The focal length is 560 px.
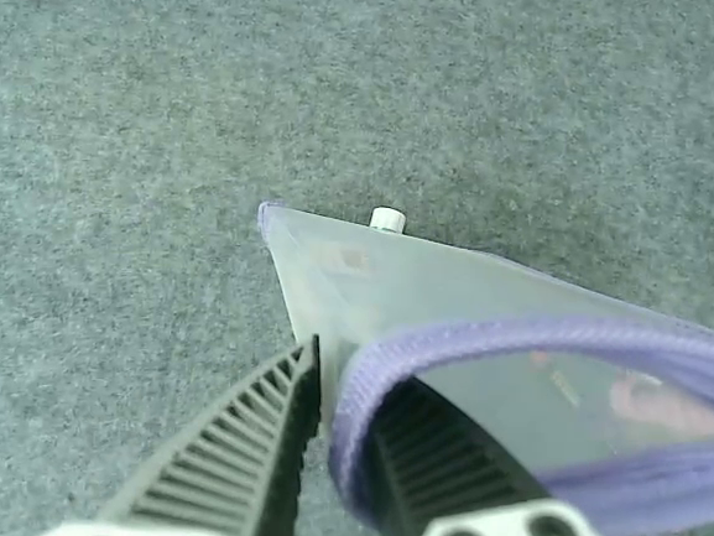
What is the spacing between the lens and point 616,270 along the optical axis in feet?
1.136

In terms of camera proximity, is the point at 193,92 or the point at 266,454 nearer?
the point at 266,454

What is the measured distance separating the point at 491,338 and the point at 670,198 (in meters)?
0.322

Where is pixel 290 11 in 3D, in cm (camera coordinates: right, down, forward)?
(-4.3, -16.6, 36.4)

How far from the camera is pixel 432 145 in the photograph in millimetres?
353

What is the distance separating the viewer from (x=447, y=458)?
93 millimetres

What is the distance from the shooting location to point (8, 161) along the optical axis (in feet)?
1.059

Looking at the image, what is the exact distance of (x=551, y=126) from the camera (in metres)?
0.365

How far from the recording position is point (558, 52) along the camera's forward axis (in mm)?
379

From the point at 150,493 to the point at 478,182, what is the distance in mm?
299

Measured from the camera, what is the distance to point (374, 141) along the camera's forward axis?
0.349m

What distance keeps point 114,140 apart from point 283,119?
100 mm

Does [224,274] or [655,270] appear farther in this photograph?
[655,270]

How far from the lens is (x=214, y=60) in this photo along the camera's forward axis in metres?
0.350

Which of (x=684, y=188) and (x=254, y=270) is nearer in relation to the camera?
(x=254, y=270)

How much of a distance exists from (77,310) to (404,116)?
22.3 cm

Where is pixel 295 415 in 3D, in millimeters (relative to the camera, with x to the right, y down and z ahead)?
(-12, 29, 110)
